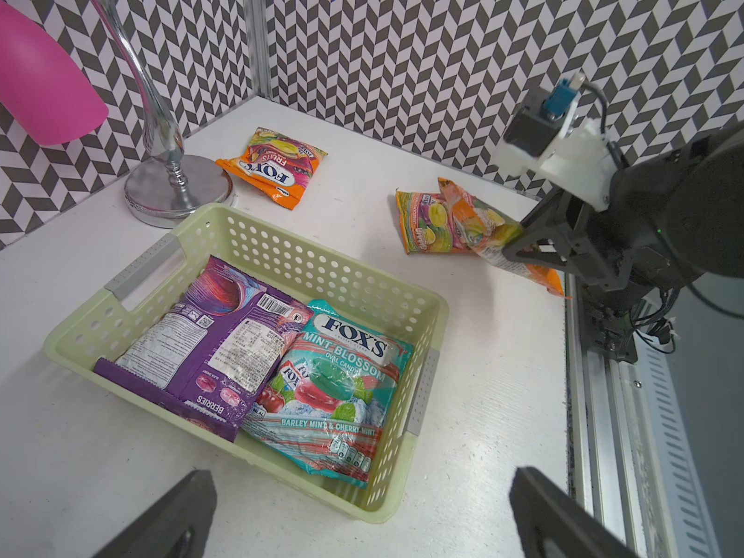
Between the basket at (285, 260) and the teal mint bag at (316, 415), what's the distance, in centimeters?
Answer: Roughly 17.6cm.
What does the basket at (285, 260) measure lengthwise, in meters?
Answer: Roughly 0.303m.
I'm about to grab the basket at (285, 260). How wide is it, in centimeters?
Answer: Roughly 21.1cm.
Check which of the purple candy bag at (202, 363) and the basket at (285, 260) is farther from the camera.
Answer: The basket.
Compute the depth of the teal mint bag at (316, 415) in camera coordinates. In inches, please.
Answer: Roughly 11.8in.
